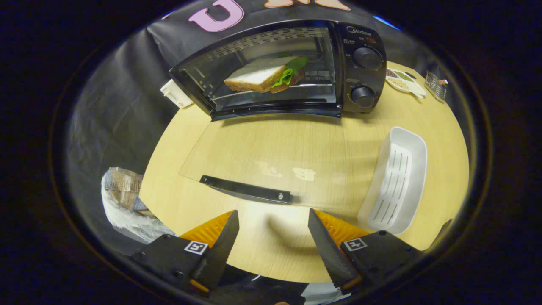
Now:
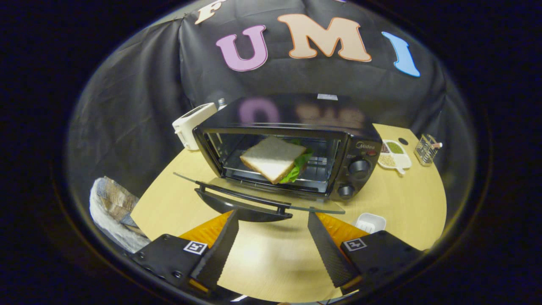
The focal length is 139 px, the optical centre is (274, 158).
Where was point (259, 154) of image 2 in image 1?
[245, 71]
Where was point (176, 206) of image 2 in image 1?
[176, 164]
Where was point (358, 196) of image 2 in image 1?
[379, 115]
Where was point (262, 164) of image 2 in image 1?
[248, 77]
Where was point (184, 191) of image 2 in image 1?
[182, 146]
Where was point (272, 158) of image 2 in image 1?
[259, 69]
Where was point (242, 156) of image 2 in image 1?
[226, 80]
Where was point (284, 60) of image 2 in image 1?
[261, 9]
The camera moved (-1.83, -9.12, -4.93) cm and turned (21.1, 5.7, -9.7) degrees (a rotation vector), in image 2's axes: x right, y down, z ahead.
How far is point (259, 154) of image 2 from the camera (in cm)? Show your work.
In image 1: (245, 71)
Lens distortion: too large to triangulate
Depth ≈ 28.9 cm
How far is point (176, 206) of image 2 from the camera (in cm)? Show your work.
In image 1: (176, 164)
Lens distortion: too large to triangulate
Depth ≈ 33.4 cm
